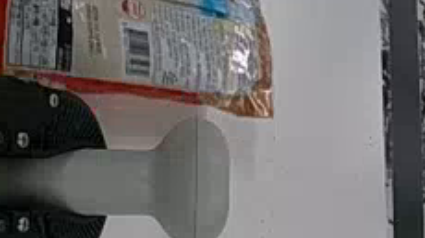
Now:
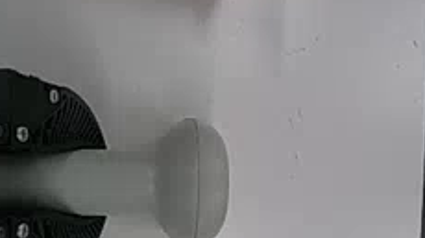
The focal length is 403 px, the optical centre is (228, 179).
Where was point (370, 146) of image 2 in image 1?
[334, 232]
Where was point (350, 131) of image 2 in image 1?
[315, 222]
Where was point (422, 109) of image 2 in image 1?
[380, 193]
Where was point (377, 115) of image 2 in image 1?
[339, 204]
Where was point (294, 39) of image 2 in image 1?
[262, 154]
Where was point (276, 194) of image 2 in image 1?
out of view
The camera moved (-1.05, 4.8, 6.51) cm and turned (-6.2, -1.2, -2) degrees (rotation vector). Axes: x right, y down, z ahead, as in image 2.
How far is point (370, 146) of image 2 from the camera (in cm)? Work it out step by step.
In image 1: (334, 232)
Lens distortion: small
With the camera's turn undone = (334, 232) rotated by (6.2, 1.2, 2) degrees = (341, 192)
Disparity in y = 192 - 146 = 46 px
Pixels from centre = 192 - 179 = 13 px
Depth = (focal length * move down - pixels from centre * move ahead) / disparity = (403 * 4.8 - 13 * 6.51) / 46 = (1934.4 - 84.63) / 46 = 1849.77 / 46 = 40.2 cm
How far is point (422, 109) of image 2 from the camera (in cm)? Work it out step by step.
In image 1: (380, 193)
Lens distortion: small
With the camera's turn undone = (380, 193) rotated by (6.2, 1.2, 2) degrees = (390, 155)
Disparity in y = 155 - 109 = 46 px
Pixels from centre = 155 - 179 = -24 px
Depth = (focal length * move down - pixels from centre * move ahead) / disparity = (403 * 4.8 - (-24) * 6.51) / 46 = (1934.4 - (-156.24)) / 46 = 2090.64 / 46 = 45.4 cm
